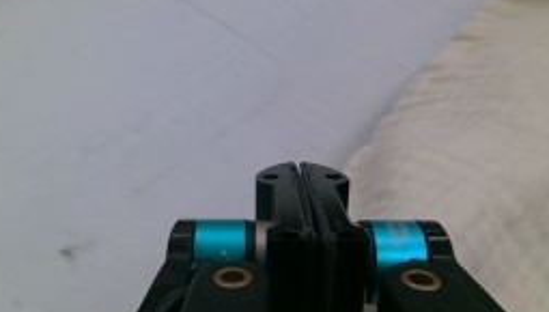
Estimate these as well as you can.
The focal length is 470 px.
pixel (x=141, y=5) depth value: 315 millimeters
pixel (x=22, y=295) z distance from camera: 179 millimeters
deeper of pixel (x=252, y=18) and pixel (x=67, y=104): Pixel (x=252, y=18)
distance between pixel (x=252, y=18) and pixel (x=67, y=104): 137 millimeters
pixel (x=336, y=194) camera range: 96 millimeters
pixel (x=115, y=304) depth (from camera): 182 millimeters
